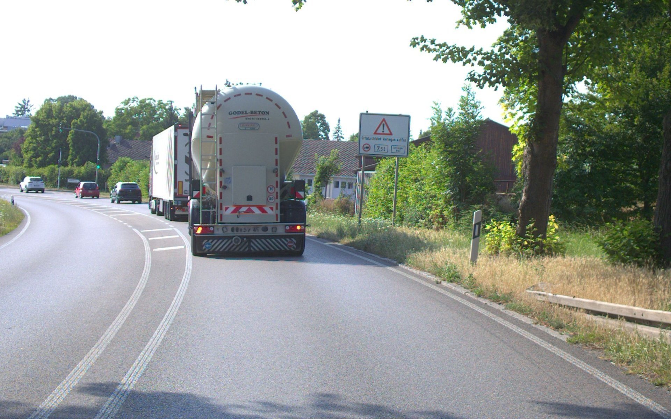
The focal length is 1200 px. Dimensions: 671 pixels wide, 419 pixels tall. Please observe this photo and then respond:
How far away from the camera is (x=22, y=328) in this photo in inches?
509

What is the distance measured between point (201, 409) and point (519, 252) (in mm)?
13278

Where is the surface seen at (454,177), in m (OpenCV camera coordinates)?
(3.60, -0.81, 35.46)

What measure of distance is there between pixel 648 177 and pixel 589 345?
857 inches

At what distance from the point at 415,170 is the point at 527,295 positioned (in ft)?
82.0

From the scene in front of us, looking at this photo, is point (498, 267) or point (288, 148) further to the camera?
point (288, 148)

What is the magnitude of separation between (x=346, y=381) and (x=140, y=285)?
31.3ft

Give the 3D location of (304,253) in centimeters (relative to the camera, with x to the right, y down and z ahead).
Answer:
(-64, 105, 2628)

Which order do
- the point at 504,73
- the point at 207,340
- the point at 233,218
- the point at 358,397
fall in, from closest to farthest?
the point at 358,397
the point at 207,340
the point at 504,73
the point at 233,218

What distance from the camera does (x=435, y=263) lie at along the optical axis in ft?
70.6

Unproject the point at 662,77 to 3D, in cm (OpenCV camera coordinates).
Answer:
(869, -335, 3163)

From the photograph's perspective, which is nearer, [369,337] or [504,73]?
[369,337]

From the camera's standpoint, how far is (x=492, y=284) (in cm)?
1741

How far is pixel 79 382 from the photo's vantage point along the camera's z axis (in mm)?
9359

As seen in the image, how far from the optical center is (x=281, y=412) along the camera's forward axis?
8.20 m

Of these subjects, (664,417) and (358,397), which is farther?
(358,397)

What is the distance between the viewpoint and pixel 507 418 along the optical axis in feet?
26.7

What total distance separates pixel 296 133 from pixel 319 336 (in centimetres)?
1413

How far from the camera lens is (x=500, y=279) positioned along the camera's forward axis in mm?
17369

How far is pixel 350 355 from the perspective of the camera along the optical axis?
11.0m

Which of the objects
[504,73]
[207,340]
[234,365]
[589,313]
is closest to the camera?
[234,365]

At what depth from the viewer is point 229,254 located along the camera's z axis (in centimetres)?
2689

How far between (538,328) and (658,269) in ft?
12.9
